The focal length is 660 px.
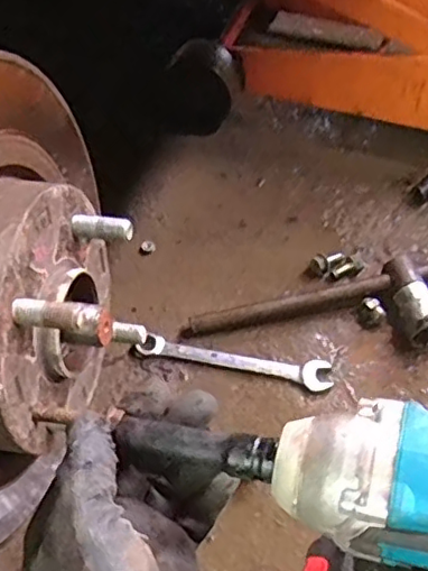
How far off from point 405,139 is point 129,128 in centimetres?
36.1

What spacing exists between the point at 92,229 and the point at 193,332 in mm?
356

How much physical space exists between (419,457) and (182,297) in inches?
19.47

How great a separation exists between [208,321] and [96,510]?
43.9cm

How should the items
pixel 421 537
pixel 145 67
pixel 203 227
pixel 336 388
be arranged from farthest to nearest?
pixel 145 67, pixel 203 227, pixel 336 388, pixel 421 537

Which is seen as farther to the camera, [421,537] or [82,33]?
[82,33]

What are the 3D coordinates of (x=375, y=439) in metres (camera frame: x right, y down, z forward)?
(0.065, 0.062, 0.258)

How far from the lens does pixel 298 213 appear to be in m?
0.788

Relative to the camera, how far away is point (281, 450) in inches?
10.67

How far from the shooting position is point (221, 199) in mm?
797

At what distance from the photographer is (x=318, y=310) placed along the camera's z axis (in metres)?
0.700

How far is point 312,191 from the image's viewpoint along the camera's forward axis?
31.95 inches

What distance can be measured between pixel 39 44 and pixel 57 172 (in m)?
0.508

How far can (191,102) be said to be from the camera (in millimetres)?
865

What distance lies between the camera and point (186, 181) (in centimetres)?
81.6

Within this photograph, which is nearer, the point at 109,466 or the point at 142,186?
the point at 109,466

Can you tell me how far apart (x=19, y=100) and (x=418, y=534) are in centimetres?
27.2

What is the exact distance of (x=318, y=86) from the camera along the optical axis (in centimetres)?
82.3

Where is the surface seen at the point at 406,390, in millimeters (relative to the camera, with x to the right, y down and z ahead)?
(191, 105, 638)

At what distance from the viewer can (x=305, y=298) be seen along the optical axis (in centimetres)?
69.5

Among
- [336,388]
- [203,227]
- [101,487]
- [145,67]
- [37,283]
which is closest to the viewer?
[101,487]

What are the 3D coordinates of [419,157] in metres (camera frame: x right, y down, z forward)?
(0.248, -0.151, 0.803)

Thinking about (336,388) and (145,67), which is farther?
(145,67)
